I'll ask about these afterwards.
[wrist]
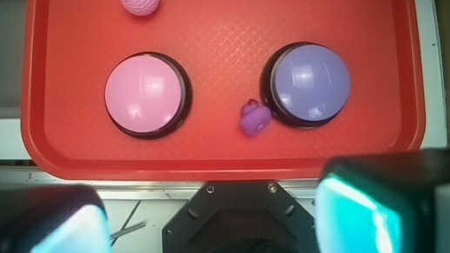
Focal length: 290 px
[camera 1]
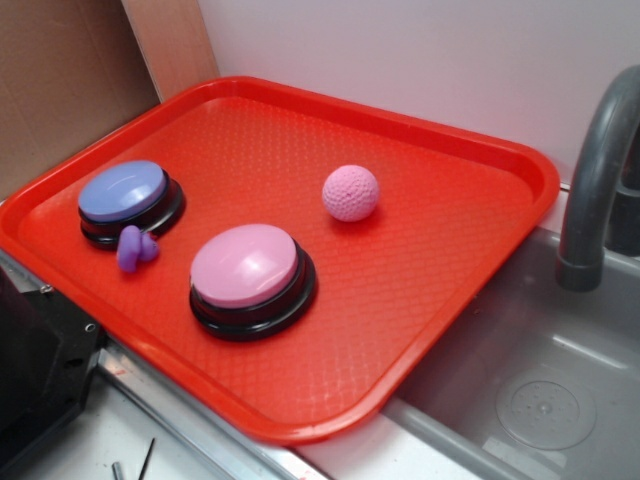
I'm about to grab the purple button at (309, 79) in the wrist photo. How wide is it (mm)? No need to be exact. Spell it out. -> seventy-five millimetres
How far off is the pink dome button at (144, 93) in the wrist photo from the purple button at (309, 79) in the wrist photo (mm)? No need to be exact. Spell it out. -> one hundred fifty-two millimetres
